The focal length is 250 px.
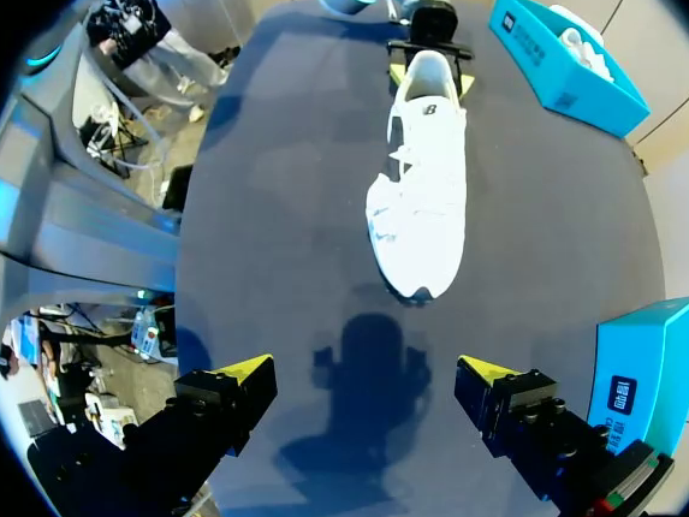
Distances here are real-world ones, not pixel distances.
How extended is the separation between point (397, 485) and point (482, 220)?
0.375 meters

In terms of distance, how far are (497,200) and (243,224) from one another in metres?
0.345

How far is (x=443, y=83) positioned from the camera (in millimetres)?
238

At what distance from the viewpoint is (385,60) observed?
1.188 ft

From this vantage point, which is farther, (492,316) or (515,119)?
(515,119)

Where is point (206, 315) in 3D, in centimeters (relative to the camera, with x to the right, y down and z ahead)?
(-19.3, 7.6, 30.7)

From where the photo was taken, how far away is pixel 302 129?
0.345m

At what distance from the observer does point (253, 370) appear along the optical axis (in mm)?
90

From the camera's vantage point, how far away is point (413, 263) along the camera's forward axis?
0.233 meters

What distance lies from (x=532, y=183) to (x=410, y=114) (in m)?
0.219

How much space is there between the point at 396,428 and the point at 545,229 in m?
0.335

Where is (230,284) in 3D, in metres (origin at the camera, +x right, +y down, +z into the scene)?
(-0.152, 0.033, 0.311)

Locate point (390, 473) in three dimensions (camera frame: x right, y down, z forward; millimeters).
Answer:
(52, 279, 238)

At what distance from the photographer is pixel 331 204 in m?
0.314

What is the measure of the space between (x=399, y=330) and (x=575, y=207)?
0.343m

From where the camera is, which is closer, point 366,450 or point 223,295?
point 366,450

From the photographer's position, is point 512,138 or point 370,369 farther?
point 512,138

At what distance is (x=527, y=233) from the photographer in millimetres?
275

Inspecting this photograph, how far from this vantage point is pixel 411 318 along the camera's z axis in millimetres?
276

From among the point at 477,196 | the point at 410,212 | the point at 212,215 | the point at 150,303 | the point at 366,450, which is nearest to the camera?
the point at 410,212

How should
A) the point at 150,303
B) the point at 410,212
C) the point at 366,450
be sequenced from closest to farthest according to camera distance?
the point at 410,212, the point at 366,450, the point at 150,303

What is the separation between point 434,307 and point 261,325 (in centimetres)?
21.0

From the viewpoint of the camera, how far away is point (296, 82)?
14.66 inches
